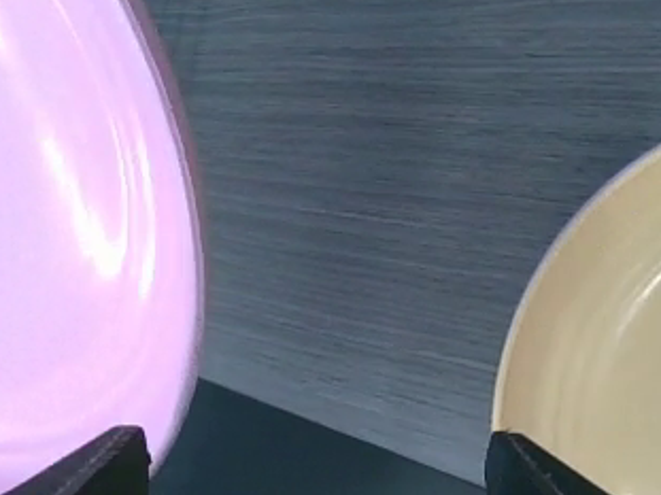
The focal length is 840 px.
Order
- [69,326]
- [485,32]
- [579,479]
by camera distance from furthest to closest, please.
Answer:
[485,32]
[69,326]
[579,479]

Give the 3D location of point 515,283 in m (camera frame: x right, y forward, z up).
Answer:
(0.071, 0.321, -0.014)

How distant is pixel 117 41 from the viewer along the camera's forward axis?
14.0 cm

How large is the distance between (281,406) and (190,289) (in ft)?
0.769

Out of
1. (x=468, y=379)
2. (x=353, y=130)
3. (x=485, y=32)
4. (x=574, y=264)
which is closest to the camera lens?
(x=574, y=264)

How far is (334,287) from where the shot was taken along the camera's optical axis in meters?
0.373

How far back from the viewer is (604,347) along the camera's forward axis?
0.278 m

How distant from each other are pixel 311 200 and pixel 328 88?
0.053m

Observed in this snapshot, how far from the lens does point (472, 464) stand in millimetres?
317

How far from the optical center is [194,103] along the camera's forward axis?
452 mm

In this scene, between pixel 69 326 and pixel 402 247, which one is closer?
pixel 69 326

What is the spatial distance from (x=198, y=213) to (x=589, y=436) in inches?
7.22

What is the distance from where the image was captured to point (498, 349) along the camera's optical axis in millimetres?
320

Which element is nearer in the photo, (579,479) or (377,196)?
(579,479)

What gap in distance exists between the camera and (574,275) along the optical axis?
0.279m

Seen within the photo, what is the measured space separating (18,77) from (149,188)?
0.038 meters

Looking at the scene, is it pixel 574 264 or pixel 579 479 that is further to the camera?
pixel 574 264

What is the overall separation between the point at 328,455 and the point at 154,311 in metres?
0.212

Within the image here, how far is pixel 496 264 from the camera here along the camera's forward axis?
1.072 ft

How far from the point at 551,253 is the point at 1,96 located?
180mm

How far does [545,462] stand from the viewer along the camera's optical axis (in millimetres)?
120

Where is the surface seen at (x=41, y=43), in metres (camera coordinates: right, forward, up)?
(-0.053, 0.157, 0.037)

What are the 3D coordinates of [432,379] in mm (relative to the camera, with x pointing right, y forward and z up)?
(41, 335, -54)
